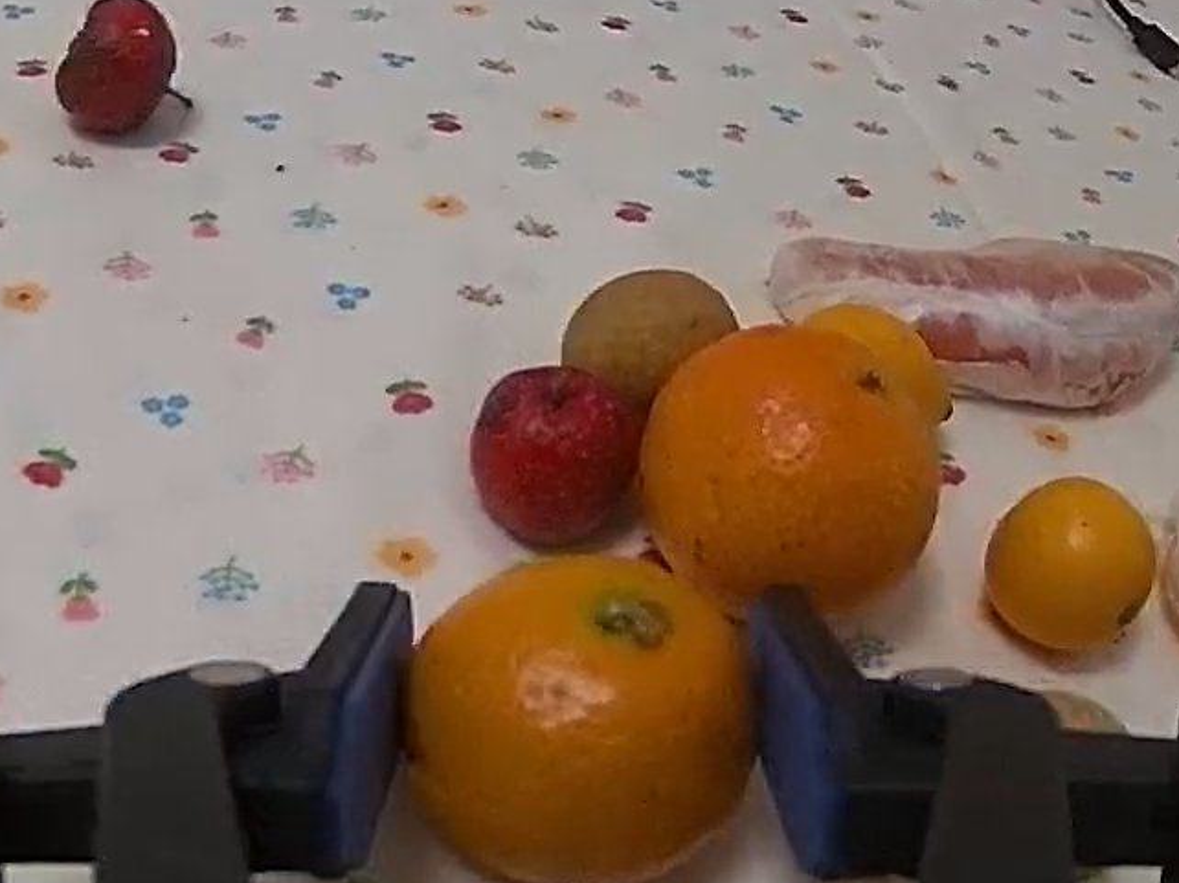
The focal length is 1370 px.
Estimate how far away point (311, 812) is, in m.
0.100
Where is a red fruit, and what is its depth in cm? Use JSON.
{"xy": [557, 447], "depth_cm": 18.1}
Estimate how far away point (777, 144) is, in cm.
29.7
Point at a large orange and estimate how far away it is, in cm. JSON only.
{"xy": [577, 694], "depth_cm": 12.9}
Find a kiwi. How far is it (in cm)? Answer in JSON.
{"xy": [649, 322], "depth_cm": 20.1}
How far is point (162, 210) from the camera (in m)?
0.236
